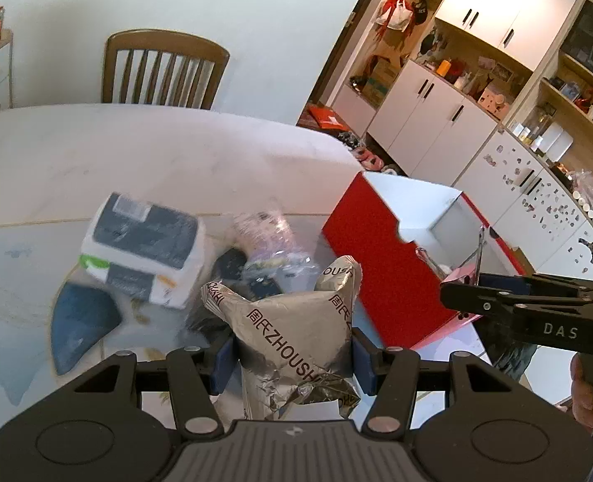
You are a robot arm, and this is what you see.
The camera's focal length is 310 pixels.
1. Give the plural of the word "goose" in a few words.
The plural is "geese".
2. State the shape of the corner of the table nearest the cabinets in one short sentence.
The corner of the table is rounded.
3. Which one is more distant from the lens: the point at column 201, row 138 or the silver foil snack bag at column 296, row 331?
The point at column 201, row 138 sits farther back.
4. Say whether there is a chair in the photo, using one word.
Yes
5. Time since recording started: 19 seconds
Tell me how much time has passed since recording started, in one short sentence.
19 seconds have passed since recording started.
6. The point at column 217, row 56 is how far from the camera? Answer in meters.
0.919 metres or so.
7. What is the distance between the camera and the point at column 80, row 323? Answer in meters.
Maybe 0.221 metres.
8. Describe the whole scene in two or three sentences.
A black gripper holds a shiny foil package with printed lettering above a table with a blue and white pattern. Other packages and an open red and white box sit on the table, and another black gripper reaches in from the right. A wooden chair and white cabinets are in the background.
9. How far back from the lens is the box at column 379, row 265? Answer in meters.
It's roughly 0.350 metres from the lens.
